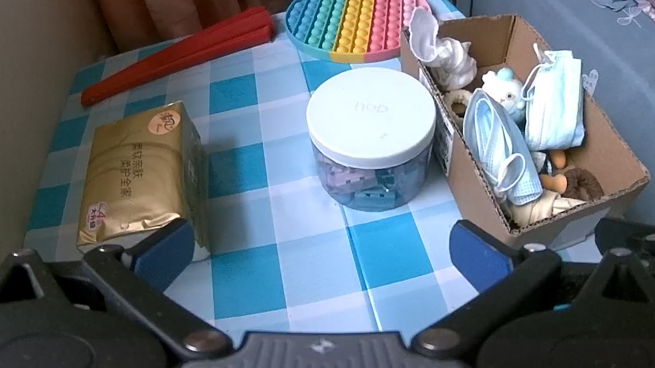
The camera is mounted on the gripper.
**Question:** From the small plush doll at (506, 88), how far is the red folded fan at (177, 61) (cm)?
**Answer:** About 36.9 cm.

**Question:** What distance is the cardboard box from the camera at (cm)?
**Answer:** About 25.5 cm.

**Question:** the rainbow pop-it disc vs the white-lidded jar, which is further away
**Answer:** The rainbow pop-it disc.

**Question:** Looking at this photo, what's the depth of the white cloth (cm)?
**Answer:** About 32.3 cm.

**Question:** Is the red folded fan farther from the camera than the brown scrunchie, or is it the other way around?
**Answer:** The red folded fan.

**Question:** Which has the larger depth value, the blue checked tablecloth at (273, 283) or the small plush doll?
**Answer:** The small plush doll.

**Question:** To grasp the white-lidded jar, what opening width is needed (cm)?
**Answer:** About 8.3 cm.

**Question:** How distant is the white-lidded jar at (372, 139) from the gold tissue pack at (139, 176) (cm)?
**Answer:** About 16.9 cm.

